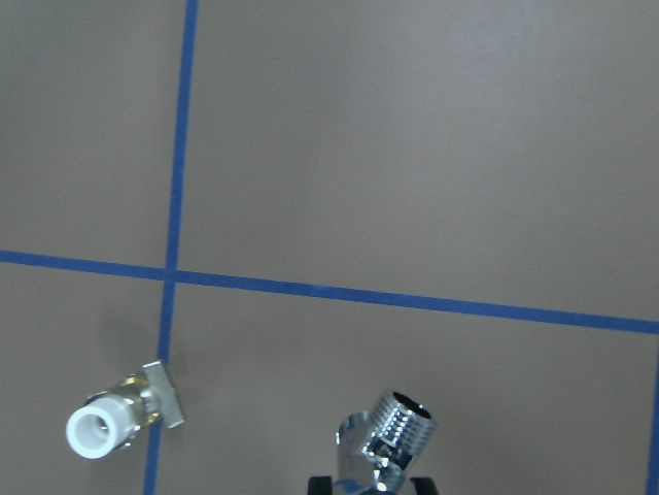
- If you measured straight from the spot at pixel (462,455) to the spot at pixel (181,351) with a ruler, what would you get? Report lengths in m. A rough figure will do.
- I'd say 0.24 metres.
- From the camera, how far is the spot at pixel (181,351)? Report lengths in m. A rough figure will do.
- Somewhere near 0.39 metres.
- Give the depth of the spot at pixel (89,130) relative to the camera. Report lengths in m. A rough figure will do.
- I'd estimate 0.40 metres.
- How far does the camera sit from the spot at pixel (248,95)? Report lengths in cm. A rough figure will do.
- About 39 centimetres.
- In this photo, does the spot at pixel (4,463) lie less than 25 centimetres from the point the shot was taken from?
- Nope.
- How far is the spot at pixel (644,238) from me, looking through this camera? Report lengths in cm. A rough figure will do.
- Around 36 centimetres.
